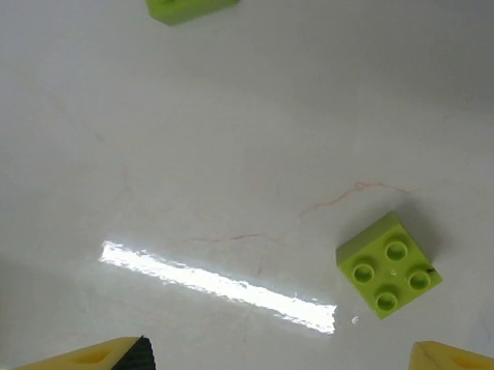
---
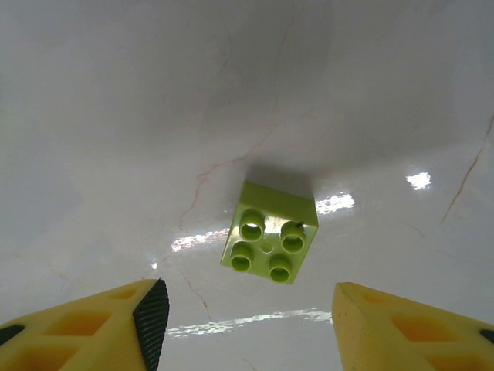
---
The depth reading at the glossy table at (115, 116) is 0.123 m.
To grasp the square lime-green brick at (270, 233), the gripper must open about 0.031 m.
